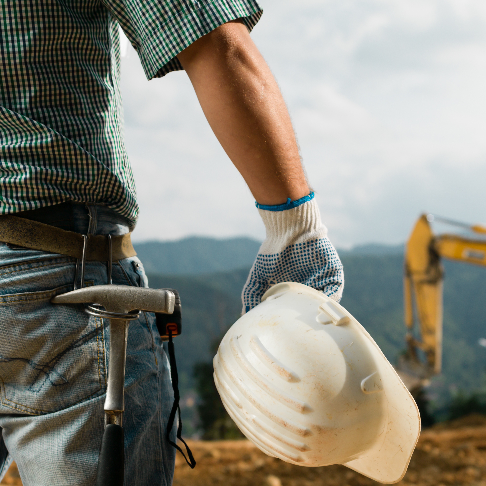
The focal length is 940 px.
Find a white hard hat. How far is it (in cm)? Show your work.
Location: (315, 386)
Endpoints: (238, 320), (405, 463)
Apparent span = √((405 − 238)² + (463 − 320)²) = 220 px
Real span ≈ 28.1 cm
Distance = focal length × real span / apparent span = 940 × 28.1 / 220 = 120.1 cm
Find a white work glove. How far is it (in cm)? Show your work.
Location: (294, 252)
Endpoints: (244, 312), (314, 194)
Apparent span = √((314 − 244)² + (312 − 194)²) = 137 px
Real span ≈ 18.3 cm
Distance = focal length × real span / apparent span = 940 × 18.3 / 137 = 125.6 cm
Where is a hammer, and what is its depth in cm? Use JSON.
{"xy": [114, 395], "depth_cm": 106.1}
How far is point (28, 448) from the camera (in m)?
1.091
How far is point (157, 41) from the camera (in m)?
1.040
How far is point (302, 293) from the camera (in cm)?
123.5
